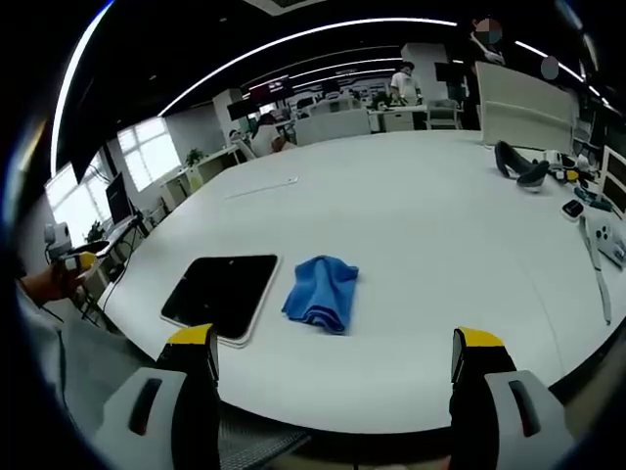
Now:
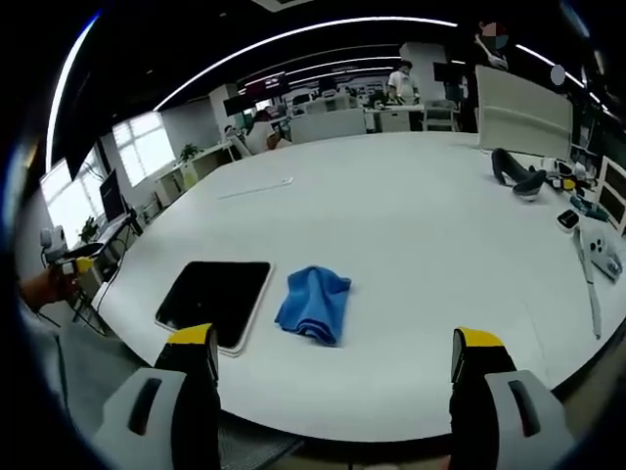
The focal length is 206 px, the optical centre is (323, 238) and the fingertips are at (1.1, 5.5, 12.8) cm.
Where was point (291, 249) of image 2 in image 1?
[298, 242]
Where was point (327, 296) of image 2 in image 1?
[335, 285]
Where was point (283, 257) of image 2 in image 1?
[290, 249]
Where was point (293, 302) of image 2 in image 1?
[301, 291]
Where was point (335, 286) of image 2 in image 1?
[343, 274]
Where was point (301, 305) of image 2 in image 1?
[308, 295]
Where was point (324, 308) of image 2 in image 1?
[332, 296]
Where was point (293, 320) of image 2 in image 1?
[301, 309]
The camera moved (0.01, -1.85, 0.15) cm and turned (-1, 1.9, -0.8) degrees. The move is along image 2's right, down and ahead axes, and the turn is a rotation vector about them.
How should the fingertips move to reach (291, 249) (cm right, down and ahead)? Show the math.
Same point in image 1: (298, 242)
Lens distortion: small
Without the rotation = (298, 242) rotated by (1, -1.9, 0.8) degrees = (291, 238)
Disparity in y = 238 - 249 = -11 px
Pixels from centre = 238 - 238 = 0 px
Depth = (focal length * move down - pixels from centre * move ahead) / disparity = (206 * (-1.85) - 0 * 0.15) / (-11) = (-381.1 - 0) / (-11) = -381.1 / (-11) = 34.6 cm
Right of the camera = (x - centre x) * depth / focal length = (291 - 323) * 34.6 / 206 = -5.4 cm
Down from the camera = (y - centre y) * depth / focal length = (249 - 238) * 34.6 / 206 = 1.8 cm
From the fingertips = (right, down, depth) - fingertips = (-5.4, 1.8, 34.6) - (1.1, 5.5, 12.8) = (-6.5, -3.7, 21.8) cm
Would closing now pinch that exact spot? no
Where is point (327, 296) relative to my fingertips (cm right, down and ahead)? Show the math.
Same point in image 1: (335, 285)
Lens distortion: small
Without the rotation = (335, 285) rotated by (1, -1.9, 0.8) degrees = (327, 281)
Disparity in y = 281 - 296 = -15 px
Pixels from centre = 281 - 238 = 43 px
Depth = (focal length * move down - pixels from centre * move ahead) / disparity = (206 * (-1.85) - 43 * 0.15) / (-15) = (-381.1 - 6.45) / (-15) = -387.55 / (-15) = 25.8 cm
Right of the camera: about 0.5 cm
Down from the camera: about 7.5 cm
From the fingertips = (right, down, depth) - fingertips = (0.5, 7.5, 25.8) - (1.1, 5.5, 12.8) = (-0.6, 2.0, 13.0) cm
Would closing now pinch that exact spot? no
